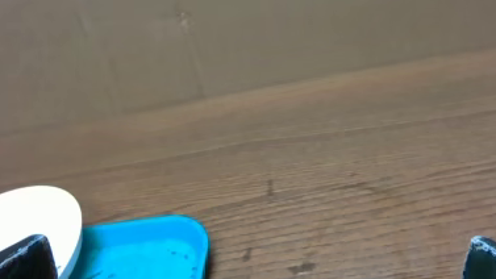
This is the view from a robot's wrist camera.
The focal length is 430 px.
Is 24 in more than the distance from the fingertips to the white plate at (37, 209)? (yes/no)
Yes.
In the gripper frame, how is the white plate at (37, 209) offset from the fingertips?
Left: 8.6 in, down: 7.9 in, forward: 10.4 in.
